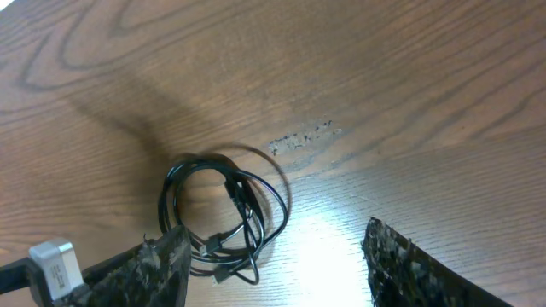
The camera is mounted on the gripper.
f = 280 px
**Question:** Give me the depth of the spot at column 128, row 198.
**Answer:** That's 38.9 cm.

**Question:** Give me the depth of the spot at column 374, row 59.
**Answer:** That's 26.1 cm.

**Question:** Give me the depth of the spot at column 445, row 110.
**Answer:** That's 25.0 cm.

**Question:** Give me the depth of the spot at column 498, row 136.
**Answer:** That's 24.1 cm.

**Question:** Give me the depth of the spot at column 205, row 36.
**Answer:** That's 30.9 cm.

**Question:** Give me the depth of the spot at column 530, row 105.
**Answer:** That's 23.1 cm.

